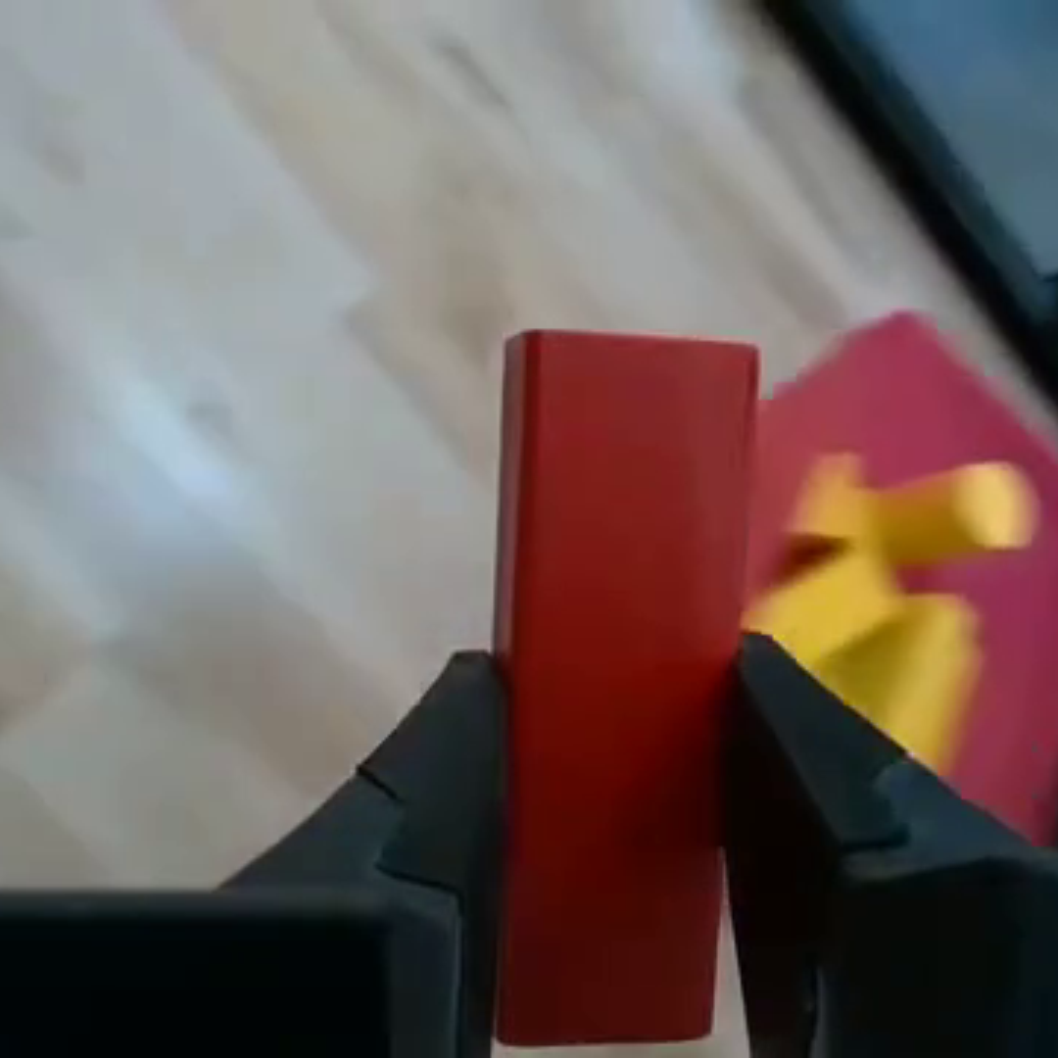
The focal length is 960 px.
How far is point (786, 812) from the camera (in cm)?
6.9
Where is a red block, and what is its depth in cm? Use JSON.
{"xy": [627, 424], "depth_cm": 9.3}
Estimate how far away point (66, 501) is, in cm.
25.3
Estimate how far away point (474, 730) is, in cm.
8.4
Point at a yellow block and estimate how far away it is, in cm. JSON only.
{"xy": [953, 515], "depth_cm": 31.3}
